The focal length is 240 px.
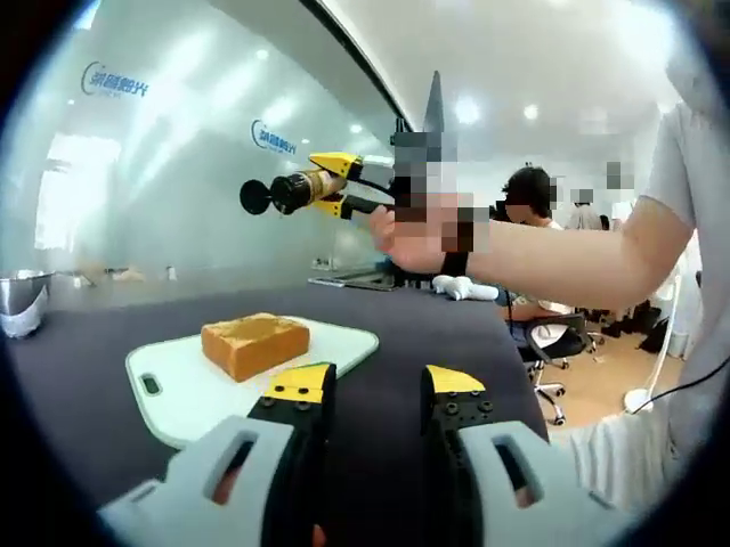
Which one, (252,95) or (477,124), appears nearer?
(252,95)

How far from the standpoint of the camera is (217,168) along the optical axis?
57.1cm

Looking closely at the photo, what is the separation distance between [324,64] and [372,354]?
1.421m

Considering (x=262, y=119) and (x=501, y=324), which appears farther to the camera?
(x=262, y=119)

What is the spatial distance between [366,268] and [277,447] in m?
1.574

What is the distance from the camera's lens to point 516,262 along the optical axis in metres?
0.202

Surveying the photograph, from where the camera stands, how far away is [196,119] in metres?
0.458

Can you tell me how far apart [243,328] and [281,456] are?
0.208 meters

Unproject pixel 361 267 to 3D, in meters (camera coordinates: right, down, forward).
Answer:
(-0.073, 0.017, 1.551)

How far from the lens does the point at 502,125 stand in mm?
2016

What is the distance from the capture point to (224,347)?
18.0cm

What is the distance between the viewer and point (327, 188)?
0.267 m

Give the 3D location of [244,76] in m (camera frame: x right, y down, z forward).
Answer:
(-0.450, -0.662, 0.564)

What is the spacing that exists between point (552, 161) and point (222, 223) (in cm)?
345.1

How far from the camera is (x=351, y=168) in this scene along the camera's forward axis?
0.838 feet

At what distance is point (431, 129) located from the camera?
0.797m

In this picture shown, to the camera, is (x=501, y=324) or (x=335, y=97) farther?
(x=335, y=97)

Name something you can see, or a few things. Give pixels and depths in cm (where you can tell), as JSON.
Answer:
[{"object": "white cutting board", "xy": [183, 399]}, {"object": "glass wall", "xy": [171, 171]}, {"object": "metal bowl", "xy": [21, 308]}, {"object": "tabletop", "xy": [434, 342], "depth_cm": 30.4}, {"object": "pepper shaker", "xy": [285, 192], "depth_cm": 22.2}]
